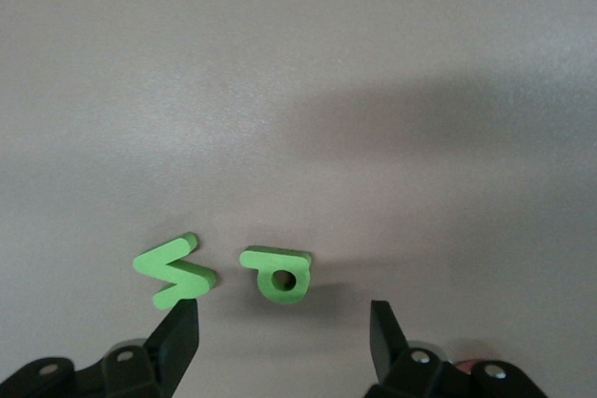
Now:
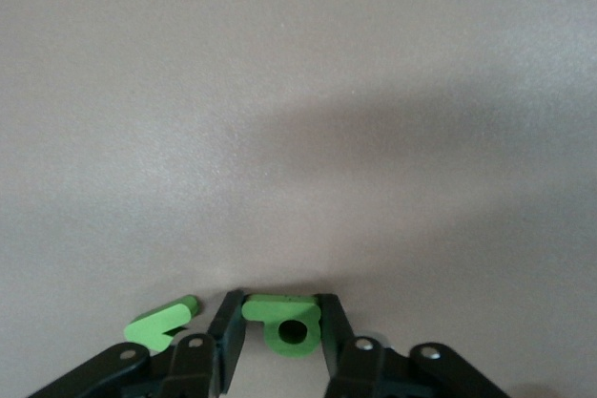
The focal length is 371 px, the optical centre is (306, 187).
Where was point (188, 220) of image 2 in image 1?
[183, 165]
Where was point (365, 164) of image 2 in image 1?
[347, 129]
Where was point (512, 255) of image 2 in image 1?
[473, 225]
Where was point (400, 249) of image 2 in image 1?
[371, 210]
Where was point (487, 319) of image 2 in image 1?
[444, 280]
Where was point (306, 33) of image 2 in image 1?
out of view
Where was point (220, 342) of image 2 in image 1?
on the gripper
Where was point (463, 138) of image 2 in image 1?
[440, 113]
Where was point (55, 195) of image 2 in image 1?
[66, 131]
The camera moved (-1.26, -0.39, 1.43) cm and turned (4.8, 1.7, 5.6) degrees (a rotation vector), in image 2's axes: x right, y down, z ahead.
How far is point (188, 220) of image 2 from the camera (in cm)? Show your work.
Match in image 1: (183, 165)
Lens distortion: small
Without the rotation = (183, 165) rotated by (-4.8, -1.7, -5.6) degrees = (171, 209)
Parallax in x = 171 - 188 = -17 px
Pixels from centre = 171 - 306 = -135 px
Depth = (focal length × move right - pixels from centre × move ahead) / parallax = (371 × (-1.26) - (-135) × 1.43) / (-17) = (-467.46 - (-193.05)) / (-17) = -274.41 / (-17) = 16.1 cm
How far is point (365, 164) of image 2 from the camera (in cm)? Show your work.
Match in image 1: (347, 129)
Lens distortion: small
Without the rotation = (347, 129) rotated by (-4.8, -1.7, -5.6) degrees = (331, 157)
Parallax in x = 331 - 365 = -34 px
Pixels from centre = 331 - 306 = 25 px
Depth = (focal length × move right - pixels from centre × move ahead) / parallax = (371 × (-1.26) - 25 × 1.43) / (-34) = (-467.46 - 35.75) / (-34) = -503.21 / (-34) = 14.8 cm
